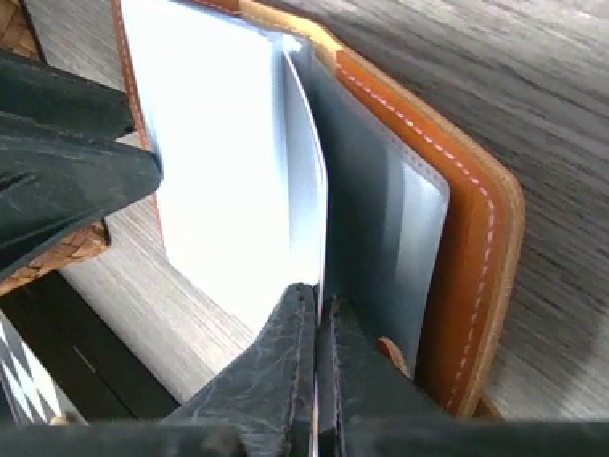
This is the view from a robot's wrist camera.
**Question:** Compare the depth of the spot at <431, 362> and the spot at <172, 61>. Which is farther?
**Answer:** spot at <172, 61>

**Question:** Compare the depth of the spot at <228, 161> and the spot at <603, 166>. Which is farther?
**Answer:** spot at <228, 161>

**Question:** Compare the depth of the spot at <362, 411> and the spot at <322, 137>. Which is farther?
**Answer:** spot at <322, 137>

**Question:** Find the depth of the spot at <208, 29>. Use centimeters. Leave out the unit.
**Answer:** 17.1

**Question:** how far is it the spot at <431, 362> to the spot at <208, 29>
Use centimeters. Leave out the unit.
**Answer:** 9.5

